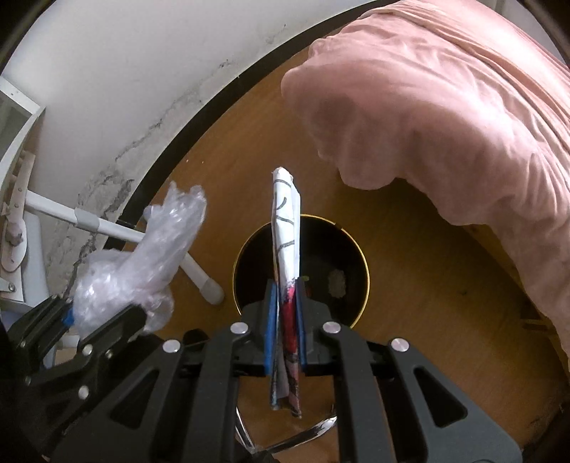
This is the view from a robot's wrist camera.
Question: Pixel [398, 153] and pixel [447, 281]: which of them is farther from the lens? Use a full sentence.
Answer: Out of pixel [398, 153] and pixel [447, 281], the one further from the camera is pixel [447, 281].

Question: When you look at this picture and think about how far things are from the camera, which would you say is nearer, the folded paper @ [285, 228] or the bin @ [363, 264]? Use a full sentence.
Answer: When the folded paper @ [285, 228] and the bin @ [363, 264] are compared by distance to the camera, the closer is the folded paper.

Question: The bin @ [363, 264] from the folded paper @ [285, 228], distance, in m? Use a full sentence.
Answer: Going straight from the bin @ [363, 264] to the folded paper @ [285, 228] covers 0.264 m.

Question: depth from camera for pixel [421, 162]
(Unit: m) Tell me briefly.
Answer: Pixel [421, 162] appears at a camera distance of 0.263 m.

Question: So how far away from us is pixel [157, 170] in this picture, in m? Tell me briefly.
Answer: The range from the camera to pixel [157, 170] is 0.766 m.

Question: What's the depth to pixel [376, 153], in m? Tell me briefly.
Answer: The z-distance from the camera to pixel [376, 153] is 0.294 m.

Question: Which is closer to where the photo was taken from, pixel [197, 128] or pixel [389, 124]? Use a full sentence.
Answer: Of pixel [197, 128] and pixel [389, 124], the lower depth value goes to pixel [389, 124].

